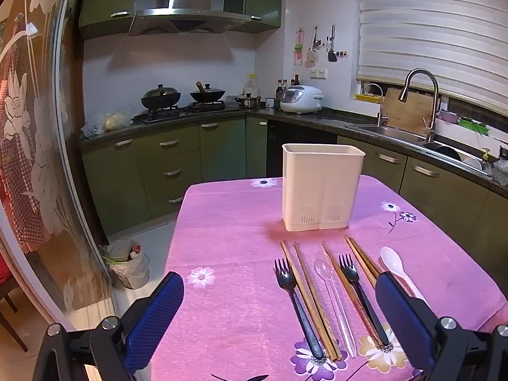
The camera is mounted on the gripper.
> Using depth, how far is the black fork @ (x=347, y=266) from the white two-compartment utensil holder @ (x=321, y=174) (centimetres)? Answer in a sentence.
The segment joining the black fork @ (x=347, y=266) and the white two-compartment utensil holder @ (x=321, y=174) has a length of 16.0 centimetres.
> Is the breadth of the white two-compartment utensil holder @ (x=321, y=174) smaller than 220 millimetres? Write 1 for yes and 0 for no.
1
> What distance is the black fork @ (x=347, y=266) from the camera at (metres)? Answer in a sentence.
The z-distance from the camera to the black fork @ (x=347, y=266) is 0.360 metres.
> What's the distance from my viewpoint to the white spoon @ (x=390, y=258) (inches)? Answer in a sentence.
From the viewpoint of this photo, the white spoon @ (x=390, y=258) is 14.3 inches away.
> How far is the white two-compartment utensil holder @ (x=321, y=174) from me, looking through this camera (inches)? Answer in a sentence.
In this image, the depth of the white two-compartment utensil holder @ (x=321, y=174) is roughly 15.4 inches.
